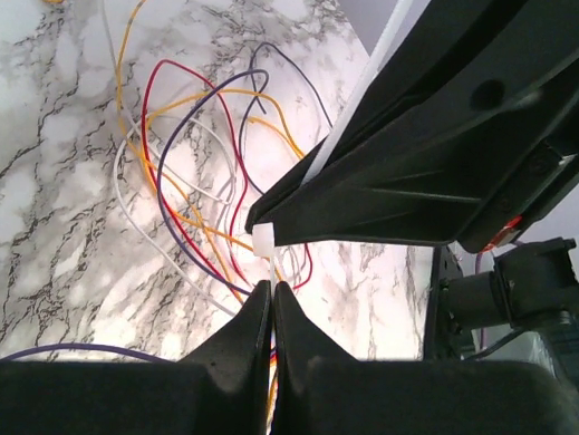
Tell me the distance from the viewpoint to the point at <259, 80>.

About 36.5 cm

Is the point at <166, 382> more remote from the camera than the point at <455, 22>? Answer yes or no.

No

What's the depth of the point at <220, 128> in this frame?

About 30.3 cm

Report the depth value at the point at <248, 133>.

About 32.7 cm

